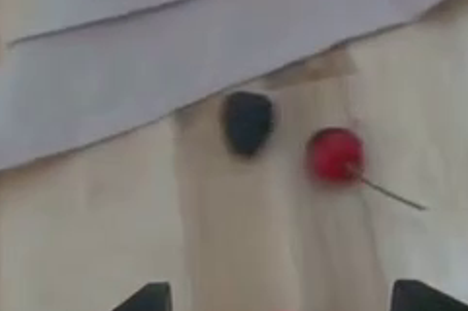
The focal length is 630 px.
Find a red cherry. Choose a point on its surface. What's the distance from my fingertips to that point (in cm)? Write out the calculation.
Where the fingertips would meet: pixel (283, 302), depth ≈ 10.9 cm
Red cherry: pixel (334, 144), depth ≈ 25.1 cm
Forward = object depth - fingertip depth = 25.1 - 10.9 = 14.2 cm
Right of the fingertips ≈ 3.4 cm
Down from the fingertips ≈ -3.9 cm
Straight-line distance = √(forward² + right² + down²) = √(14.2² + 3.4² + (-3.9)²) = 15.1 cm
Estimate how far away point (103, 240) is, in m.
0.278
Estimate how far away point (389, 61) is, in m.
0.275
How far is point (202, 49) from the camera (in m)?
0.292
